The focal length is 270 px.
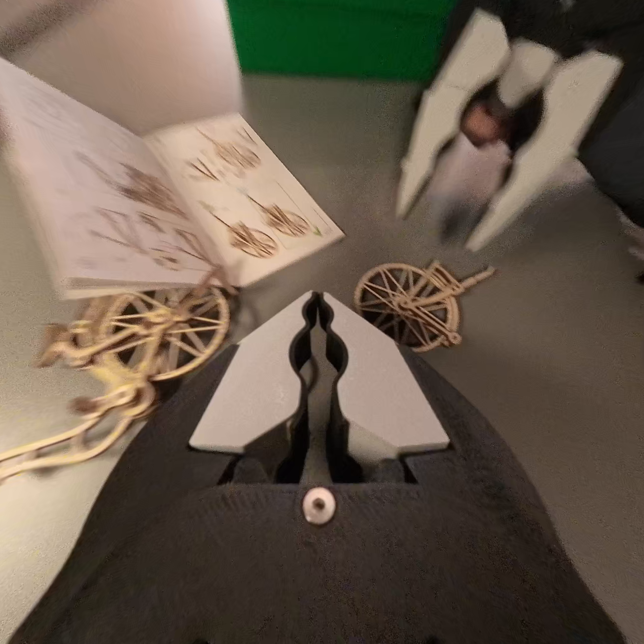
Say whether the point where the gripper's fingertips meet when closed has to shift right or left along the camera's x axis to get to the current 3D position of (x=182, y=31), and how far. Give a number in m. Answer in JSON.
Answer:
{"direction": "left", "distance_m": 0.153}

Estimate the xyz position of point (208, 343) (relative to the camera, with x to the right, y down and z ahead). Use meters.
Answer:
(-0.069, 0.013, 0.163)

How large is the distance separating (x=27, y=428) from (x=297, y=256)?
175 millimetres

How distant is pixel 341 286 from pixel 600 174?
273 millimetres

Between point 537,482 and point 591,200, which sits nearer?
point 537,482

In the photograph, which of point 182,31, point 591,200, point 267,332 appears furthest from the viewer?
point 182,31

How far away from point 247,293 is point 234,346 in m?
0.091

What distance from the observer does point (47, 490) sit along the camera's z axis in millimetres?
126

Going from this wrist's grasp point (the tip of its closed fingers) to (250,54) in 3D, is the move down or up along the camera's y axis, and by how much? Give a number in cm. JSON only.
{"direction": "up", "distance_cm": 24.6}

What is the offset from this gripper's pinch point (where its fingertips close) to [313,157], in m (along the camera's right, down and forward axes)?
(-0.008, -0.132, 0.088)

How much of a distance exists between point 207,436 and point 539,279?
10.05 inches

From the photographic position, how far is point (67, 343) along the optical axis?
0.143 metres

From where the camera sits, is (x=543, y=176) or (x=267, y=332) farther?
(x=543, y=176)

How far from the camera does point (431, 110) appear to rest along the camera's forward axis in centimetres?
14.9

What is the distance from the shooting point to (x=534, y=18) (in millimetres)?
134

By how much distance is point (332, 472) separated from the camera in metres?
0.142

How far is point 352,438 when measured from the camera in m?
0.071

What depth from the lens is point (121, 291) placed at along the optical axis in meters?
0.127

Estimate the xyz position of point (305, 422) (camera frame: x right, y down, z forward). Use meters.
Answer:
(-0.009, 0.054, 0.144)

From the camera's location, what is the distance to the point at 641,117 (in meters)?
0.205

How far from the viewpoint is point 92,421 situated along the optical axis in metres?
0.125

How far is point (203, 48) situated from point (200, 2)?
0.333ft

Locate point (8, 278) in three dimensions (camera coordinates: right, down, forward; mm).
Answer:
(-191, -26, 165)

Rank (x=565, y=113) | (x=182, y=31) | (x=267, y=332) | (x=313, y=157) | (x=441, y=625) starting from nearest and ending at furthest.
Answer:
(x=441, y=625)
(x=267, y=332)
(x=565, y=113)
(x=313, y=157)
(x=182, y=31)

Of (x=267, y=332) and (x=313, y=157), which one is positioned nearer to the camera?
(x=267, y=332)

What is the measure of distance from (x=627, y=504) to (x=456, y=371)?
0.367ft

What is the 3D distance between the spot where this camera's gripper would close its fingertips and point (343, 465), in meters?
0.093
